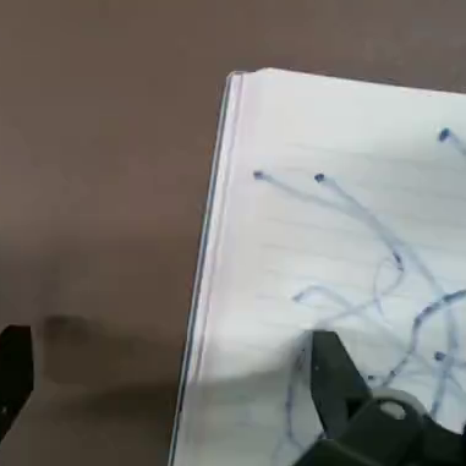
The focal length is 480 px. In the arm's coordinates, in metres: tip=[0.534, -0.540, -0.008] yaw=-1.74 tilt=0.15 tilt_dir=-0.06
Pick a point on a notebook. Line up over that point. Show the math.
Notebook: pixel (405, 220)
Going straight down, the gripper lands at: (174, 335)
Gap right in the image ≈ 0.072 m
Gap up in the image ≈ 0.039 m
Image right, in the arm's axes = (cos(yaw), sin(yaw)) = (cos(-1.74), sin(-1.74)) = (-0.168, -0.986)
Image up, in the arm's axes = (-sin(yaw), cos(yaw)) = (0.986, -0.168)
Move = gap right * image right + gap up * image up = 0.072 * (-0.168, -0.986) + 0.039 * (0.986, -0.168) = (0.026, -0.078) m
Goal = tip + move = (0.534, -0.540) + (0.026, -0.078) = (0.560, -0.618) m
Distance to move = sqrt(0.026^2 + (-0.078)^2) = 0.082 m
Lined up to begin with (within 0.02 m)? 0.082 >= 0.02, so no
